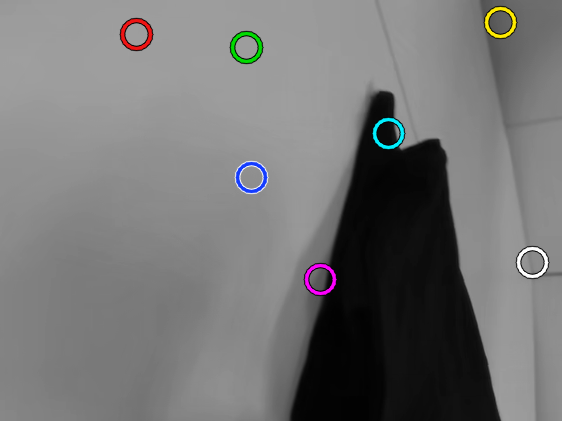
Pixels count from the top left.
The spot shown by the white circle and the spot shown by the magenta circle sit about 107.7cm from each other.
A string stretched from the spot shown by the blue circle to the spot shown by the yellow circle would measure 86.4cm.
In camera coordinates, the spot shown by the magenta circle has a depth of 23.7cm.
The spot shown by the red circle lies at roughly 14.7cm from the camera.
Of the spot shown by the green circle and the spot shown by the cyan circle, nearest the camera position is the spot shown by the green circle.
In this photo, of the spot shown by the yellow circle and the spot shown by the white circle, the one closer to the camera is the spot shown by the yellow circle.
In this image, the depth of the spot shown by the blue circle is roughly 19.3cm.
